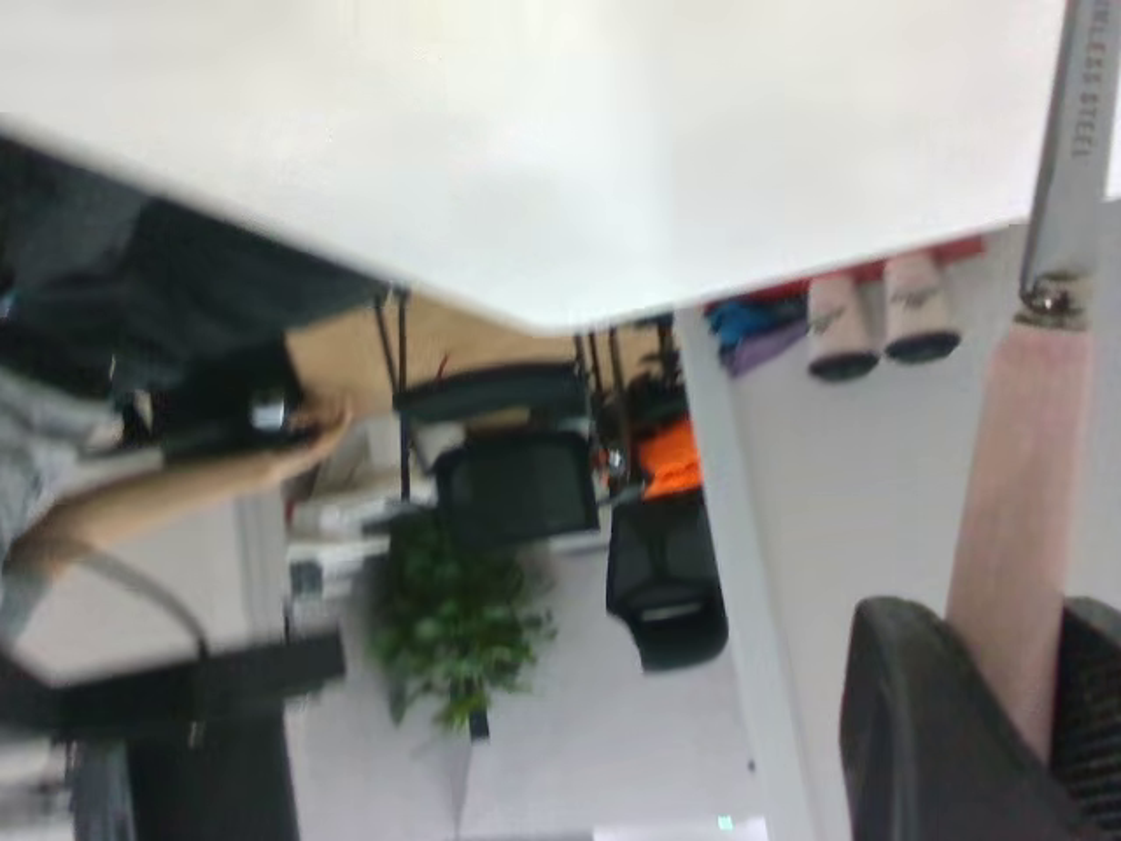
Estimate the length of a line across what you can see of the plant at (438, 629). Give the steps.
Real span: about 53.9 cm
Opposite edges: (370, 595), (529, 675)
Span in pixels = sqrt((529 - 370)^2 + (675 - 595)^2) = 178 px
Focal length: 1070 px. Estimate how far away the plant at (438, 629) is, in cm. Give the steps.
Distance from the camera = focal length * real span / span in pixels = 1070 * 53.9 / 178 = 324.0 cm
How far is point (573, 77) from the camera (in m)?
0.306
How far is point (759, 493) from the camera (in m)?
1.300
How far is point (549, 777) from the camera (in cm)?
313.5
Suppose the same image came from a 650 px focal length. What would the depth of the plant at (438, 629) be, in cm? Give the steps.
Distance from the camera = focal length * real span / span in pixels = 650 * 53.9 / 178 = 196.8 cm
